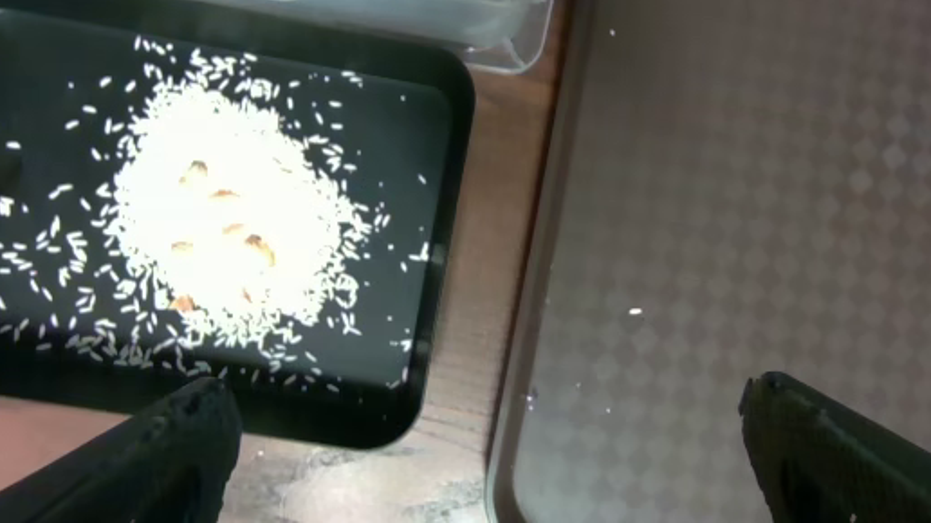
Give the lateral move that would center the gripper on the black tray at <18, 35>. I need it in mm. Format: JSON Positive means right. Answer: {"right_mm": -242}
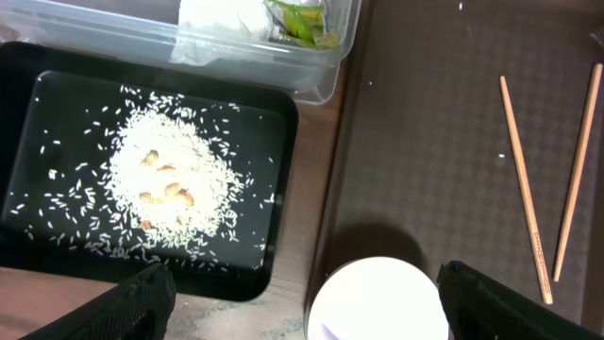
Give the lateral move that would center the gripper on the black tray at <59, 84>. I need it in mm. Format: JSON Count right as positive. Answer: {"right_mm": -242}
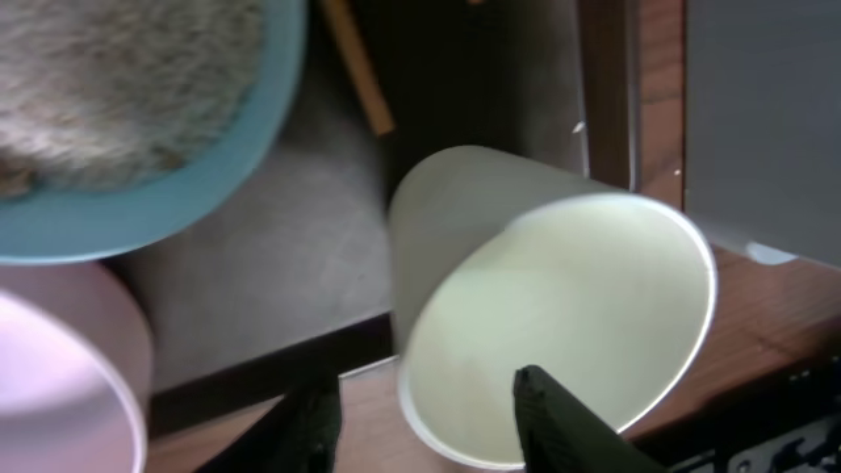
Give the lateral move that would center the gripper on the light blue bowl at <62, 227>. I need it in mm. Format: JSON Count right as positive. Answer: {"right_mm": -86}
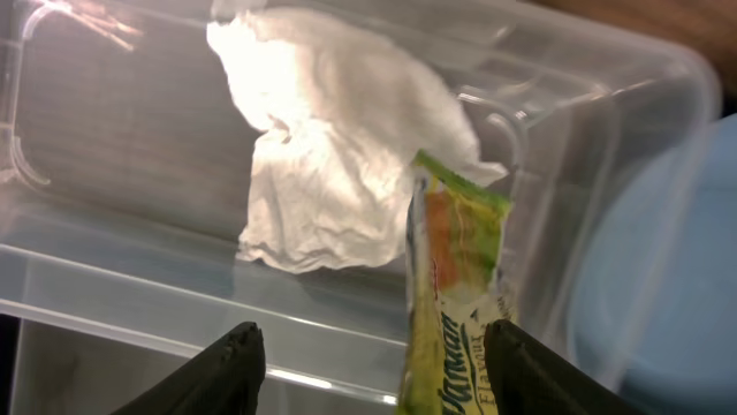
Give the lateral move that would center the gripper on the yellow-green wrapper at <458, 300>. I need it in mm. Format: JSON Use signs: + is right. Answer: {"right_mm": 33}
